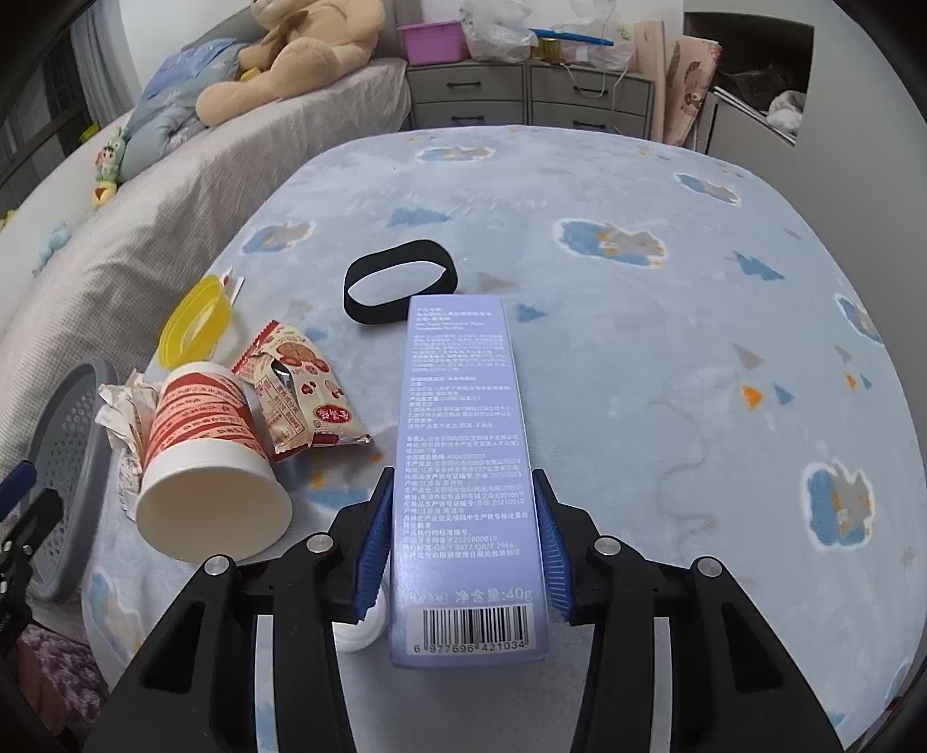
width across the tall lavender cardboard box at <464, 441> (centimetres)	4
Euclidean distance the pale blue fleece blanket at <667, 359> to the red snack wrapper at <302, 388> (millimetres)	187
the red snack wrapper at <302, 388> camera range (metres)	0.15
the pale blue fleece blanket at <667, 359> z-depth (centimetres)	17
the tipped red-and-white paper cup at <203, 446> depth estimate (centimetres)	10
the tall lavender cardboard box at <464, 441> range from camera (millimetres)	118
